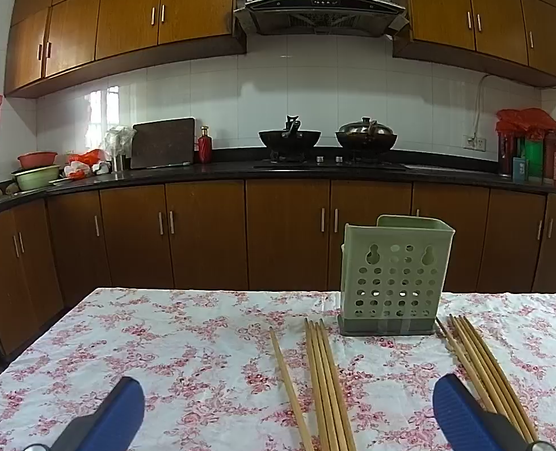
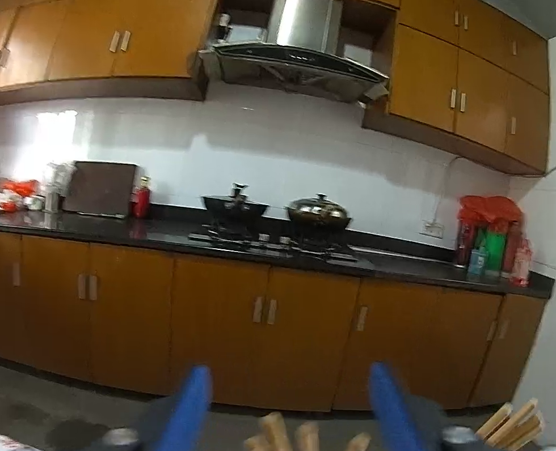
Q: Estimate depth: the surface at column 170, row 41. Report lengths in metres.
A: 1.42
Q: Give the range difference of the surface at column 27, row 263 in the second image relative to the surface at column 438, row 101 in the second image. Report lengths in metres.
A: -0.30
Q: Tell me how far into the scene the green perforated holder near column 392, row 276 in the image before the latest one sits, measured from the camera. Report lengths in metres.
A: 0.39
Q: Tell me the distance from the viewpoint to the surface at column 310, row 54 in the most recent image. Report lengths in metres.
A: 1.39
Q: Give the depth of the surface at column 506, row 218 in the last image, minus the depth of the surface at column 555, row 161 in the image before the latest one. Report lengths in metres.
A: 0.26
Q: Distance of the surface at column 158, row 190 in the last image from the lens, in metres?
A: 1.84
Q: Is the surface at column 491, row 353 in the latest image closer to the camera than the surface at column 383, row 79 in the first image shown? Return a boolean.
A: True
